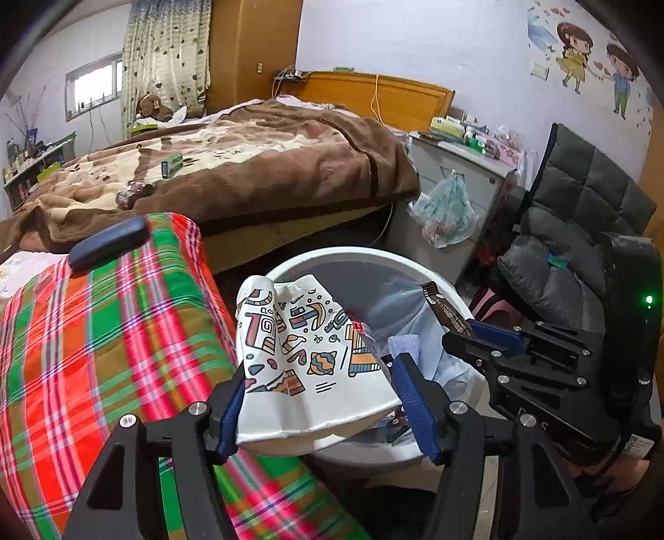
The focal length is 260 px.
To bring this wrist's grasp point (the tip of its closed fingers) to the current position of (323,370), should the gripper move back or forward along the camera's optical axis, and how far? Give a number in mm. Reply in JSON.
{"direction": "back", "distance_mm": 30}

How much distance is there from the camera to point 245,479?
0.420 feet

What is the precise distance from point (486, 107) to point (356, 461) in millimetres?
1394

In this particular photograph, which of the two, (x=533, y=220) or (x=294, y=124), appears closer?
(x=533, y=220)

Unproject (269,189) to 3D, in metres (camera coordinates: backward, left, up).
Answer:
(-0.605, 0.154, 0.260)

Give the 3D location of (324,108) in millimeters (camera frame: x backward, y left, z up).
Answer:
(-1245, 29, 1094)

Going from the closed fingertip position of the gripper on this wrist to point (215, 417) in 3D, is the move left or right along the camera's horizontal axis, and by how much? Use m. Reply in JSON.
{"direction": "left", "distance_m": 0.036}

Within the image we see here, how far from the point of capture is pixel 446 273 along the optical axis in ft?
3.23

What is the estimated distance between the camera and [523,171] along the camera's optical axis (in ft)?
2.37

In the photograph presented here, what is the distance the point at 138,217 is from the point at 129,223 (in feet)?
0.06

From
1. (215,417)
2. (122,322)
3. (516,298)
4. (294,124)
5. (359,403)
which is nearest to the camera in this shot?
(215,417)

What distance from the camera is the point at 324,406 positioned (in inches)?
3.46

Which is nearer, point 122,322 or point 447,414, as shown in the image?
point 447,414

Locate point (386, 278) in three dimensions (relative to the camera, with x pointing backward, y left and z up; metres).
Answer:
(-0.313, -0.072, 0.015)

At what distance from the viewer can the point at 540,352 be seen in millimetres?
131

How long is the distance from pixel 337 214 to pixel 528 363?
0.77 metres

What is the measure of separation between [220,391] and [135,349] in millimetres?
170

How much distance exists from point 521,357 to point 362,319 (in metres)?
0.23

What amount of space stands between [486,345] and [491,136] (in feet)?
3.85

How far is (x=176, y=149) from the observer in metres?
0.85

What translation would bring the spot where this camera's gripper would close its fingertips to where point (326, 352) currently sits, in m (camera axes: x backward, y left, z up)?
(0.023, 0.001, 0.009)

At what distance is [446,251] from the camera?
3.057 ft

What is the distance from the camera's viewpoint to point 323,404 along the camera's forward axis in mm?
88

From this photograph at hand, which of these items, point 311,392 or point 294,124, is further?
point 294,124

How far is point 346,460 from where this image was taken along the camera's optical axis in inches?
5.67

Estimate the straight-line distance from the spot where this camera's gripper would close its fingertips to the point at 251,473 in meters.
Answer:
0.10

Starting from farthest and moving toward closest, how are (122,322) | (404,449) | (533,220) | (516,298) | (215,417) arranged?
(533,220) → (516,298) → (122,322) → (404,449) → (215,417)
